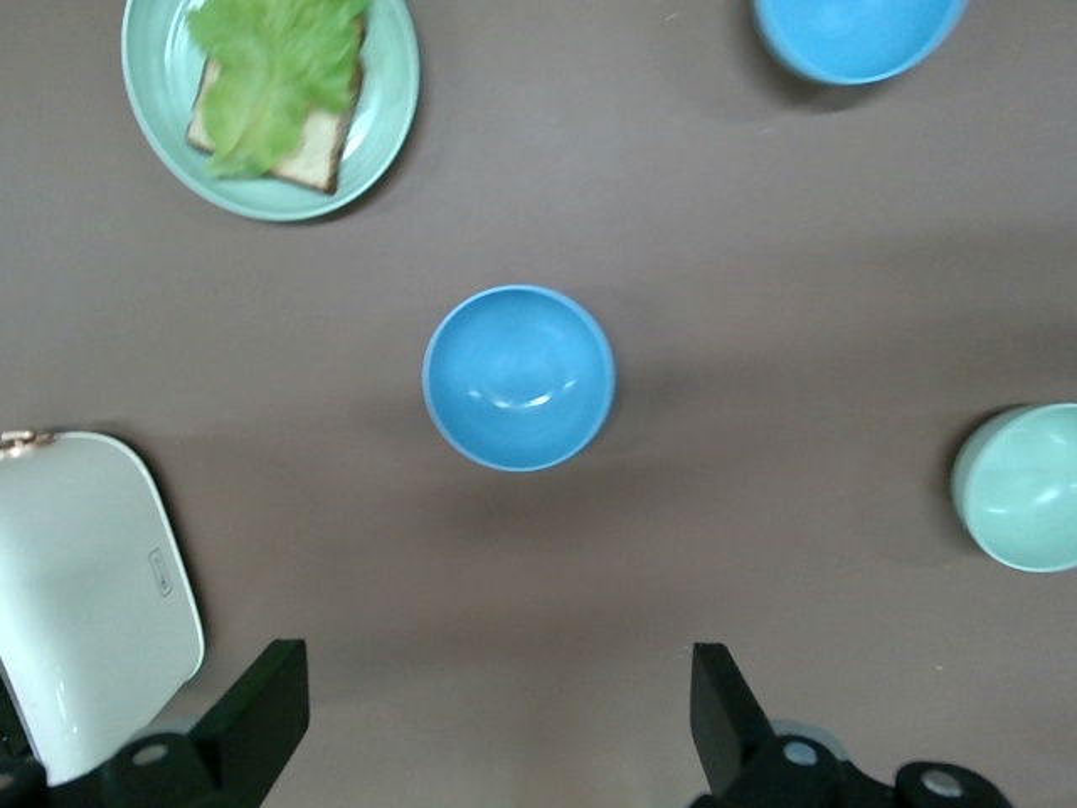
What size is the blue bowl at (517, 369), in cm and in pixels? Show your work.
True size: about 13.9 cm
Edges: (423, 378), (613, 378)
Apparent size = 613 - 423 = 190 px
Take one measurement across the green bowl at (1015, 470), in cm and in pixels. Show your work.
True size: about 12.5 cm
Edges: (1013, 409), (1013, 566)
Apparent size = 566 - 409 = 157 px
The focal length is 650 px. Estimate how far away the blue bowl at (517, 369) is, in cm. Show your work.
Depth = focal length * true size / apparent size = 650 * 13.9 / 190 = 47.6 cm
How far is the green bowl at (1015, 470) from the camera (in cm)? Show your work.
Depth = focal length * true size / apparent size = 650 * 12.5 / 157 = 51.8 cm
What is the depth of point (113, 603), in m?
0.461
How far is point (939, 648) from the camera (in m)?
0.579
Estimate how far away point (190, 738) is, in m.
0.113
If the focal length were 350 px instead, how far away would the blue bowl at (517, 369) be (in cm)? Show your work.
Depth = focal length * true size / apparent size = 350 * 13.9 / 190 = 25.6 cm
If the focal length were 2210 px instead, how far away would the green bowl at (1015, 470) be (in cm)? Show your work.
Depth = focal length * true size / apparent size = 2210 * 12.5 / 157 = 176.0 cm
